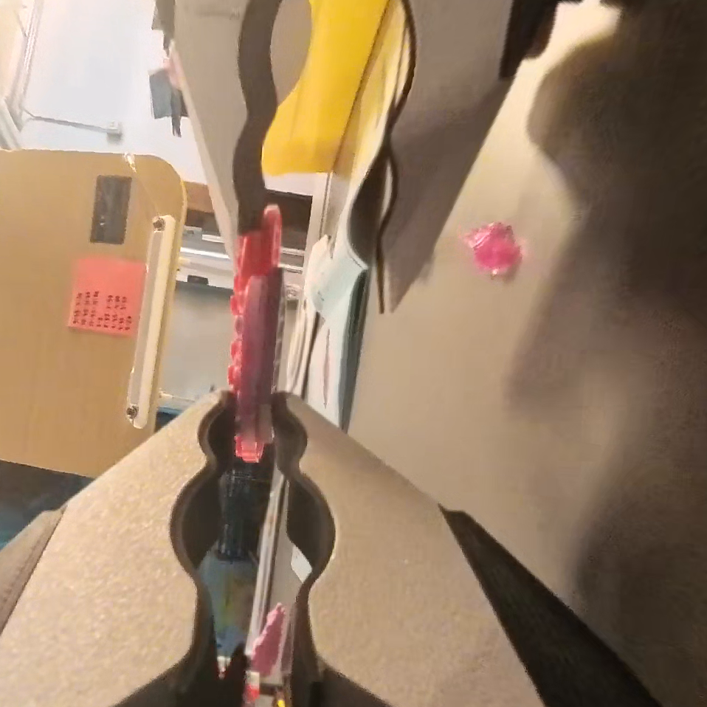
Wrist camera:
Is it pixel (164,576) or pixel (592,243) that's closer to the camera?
pixel (164,576)
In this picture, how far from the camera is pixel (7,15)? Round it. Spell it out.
four hundred forty-four centimetres
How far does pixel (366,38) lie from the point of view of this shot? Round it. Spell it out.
fifty-two centimetres
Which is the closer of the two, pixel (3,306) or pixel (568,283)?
pixel (568,283)
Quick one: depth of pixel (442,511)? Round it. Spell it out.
ten centimetres
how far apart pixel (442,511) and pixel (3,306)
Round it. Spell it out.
sixty-seven centimetres
